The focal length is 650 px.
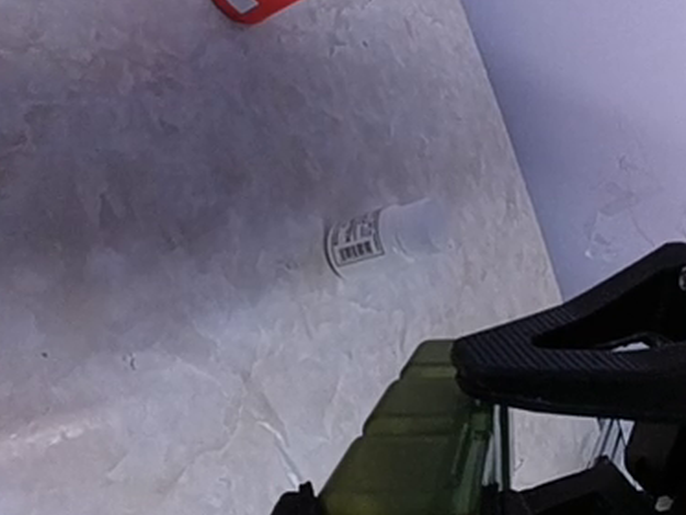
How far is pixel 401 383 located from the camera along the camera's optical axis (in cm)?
11.9

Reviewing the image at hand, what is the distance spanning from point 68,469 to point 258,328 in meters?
0.117

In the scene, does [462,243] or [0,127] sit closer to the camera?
[0,127]

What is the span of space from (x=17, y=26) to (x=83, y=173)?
0.064 m

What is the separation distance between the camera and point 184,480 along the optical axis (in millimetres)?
236

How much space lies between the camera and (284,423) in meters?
0.290

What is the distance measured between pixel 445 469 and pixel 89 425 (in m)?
0.162

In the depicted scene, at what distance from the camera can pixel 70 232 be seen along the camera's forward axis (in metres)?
0.223

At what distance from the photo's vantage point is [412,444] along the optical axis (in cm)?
9.5

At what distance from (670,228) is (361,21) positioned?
0.452m

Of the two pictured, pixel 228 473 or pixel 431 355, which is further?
pixel 228 473

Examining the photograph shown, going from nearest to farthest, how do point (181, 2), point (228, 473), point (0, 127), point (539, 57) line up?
point (0, 127)
point (228, 473)
point (181, 2)
point (539, 57)

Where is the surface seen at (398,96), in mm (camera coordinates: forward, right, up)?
(475, 41, 120)

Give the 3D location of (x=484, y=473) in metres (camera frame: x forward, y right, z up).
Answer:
(0.091, 0.020, -0.032)

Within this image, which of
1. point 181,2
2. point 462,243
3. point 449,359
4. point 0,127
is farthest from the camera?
point 462,243

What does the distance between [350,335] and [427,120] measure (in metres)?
0.230

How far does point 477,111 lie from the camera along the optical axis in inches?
24.28

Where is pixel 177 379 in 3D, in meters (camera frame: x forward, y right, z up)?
(0.249, -0.065, -0.049)

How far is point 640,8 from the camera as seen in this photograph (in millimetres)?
648

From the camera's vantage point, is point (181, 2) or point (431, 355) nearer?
point (431, 355)

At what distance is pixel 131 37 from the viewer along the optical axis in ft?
0.880

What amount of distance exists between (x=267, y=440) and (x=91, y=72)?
0.173 metres

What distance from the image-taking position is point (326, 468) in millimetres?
306
